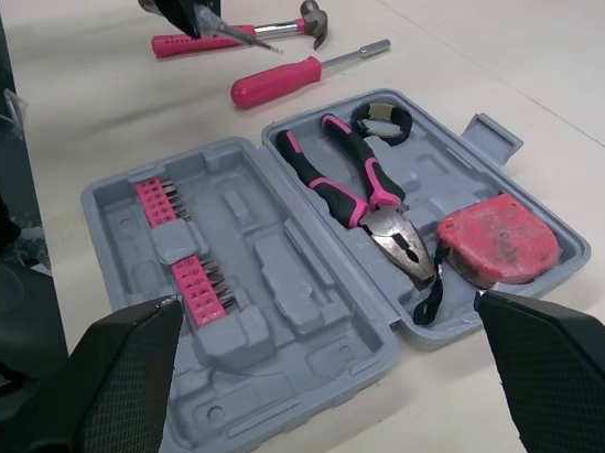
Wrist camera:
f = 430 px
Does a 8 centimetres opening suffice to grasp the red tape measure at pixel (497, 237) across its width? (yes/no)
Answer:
Yes.
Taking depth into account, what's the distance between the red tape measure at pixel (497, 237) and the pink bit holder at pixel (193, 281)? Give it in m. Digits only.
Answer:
0.173
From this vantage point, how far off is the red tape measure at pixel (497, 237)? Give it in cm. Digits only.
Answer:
24.4
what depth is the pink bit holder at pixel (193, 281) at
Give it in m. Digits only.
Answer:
0.241
